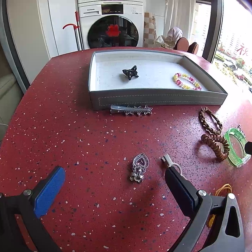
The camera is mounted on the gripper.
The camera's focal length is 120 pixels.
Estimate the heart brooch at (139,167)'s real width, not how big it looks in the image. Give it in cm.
1.6 centimetres
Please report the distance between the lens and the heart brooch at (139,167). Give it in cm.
12.2 centimetres
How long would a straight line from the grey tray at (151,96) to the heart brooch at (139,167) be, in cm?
10.6 centimetres
